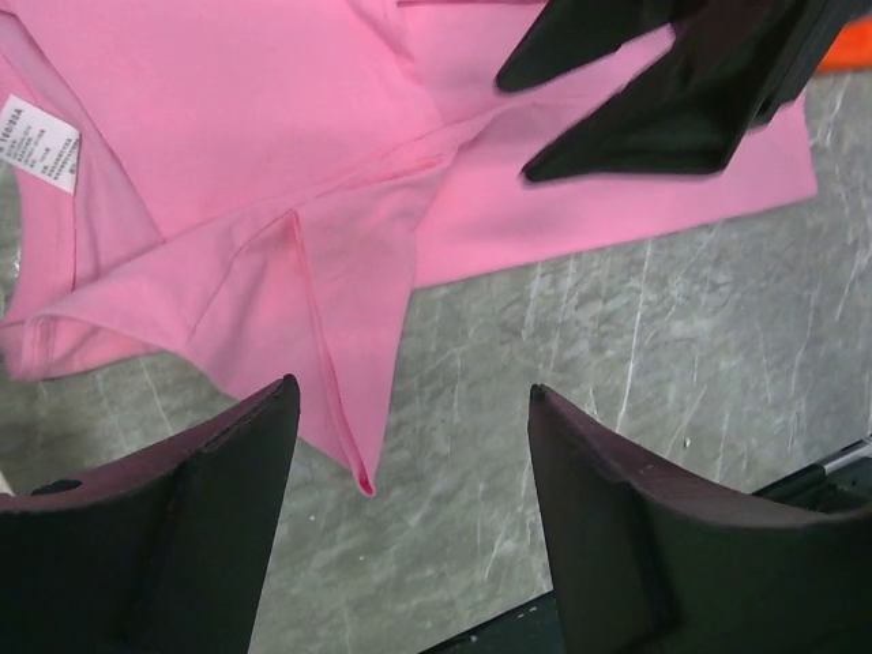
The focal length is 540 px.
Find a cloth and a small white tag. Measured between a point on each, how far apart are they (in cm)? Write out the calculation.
Cloth: pixel (301, 162), depth ~ 31.6 cm
Small white tag: pixel (37, 142), depth ~ 26.2 cm
Offset in the image plane ~ 11.8 cm
Depth offset = 31.6 - 26.2 = 5.4 cm
Total distance = sqrt(offset in the image plane**2 + depth offset**2) = sqrt(11.8**2 + 5.4**2) = 13.0 cm
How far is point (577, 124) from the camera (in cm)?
20.7
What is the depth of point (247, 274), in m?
0.292
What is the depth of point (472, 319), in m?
0.369
